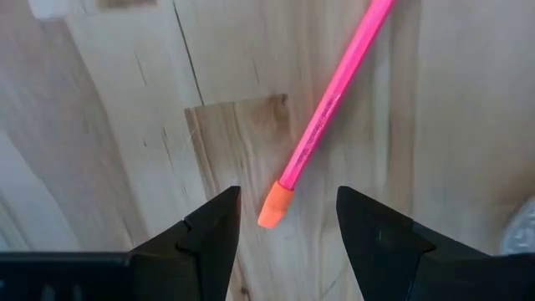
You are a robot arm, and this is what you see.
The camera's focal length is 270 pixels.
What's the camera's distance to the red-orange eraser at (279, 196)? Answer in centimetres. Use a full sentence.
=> Seen from the camera, the red-orange eraser at (279, 196) lies at a depth of 13.3 centimetres.
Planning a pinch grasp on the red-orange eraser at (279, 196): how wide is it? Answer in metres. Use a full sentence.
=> A gripper closing on the red-orange eraser at (279, 196) needs an opening of about 0.011 metres.
